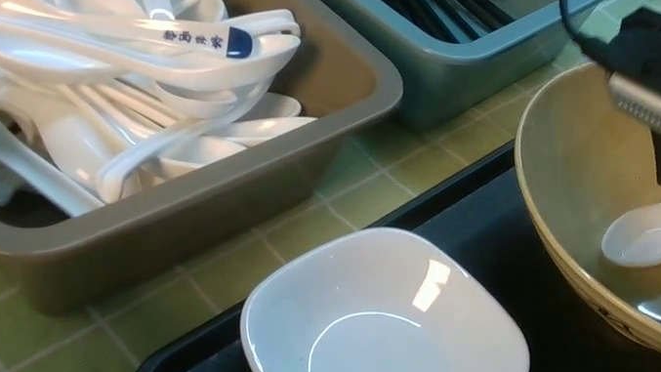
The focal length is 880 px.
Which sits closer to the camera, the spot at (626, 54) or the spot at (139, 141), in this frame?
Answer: the spot at (626, 54)
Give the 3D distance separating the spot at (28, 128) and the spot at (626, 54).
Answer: 0.297 m
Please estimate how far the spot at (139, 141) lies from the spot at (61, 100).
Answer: 0.044 m
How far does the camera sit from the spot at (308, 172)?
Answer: 0.480 m
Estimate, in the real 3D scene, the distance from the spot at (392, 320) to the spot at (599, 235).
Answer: 0.141 m
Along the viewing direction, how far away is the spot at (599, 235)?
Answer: 0.503 m
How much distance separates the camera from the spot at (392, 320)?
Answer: 0.455 m
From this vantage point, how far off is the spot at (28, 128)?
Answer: 0.469 m
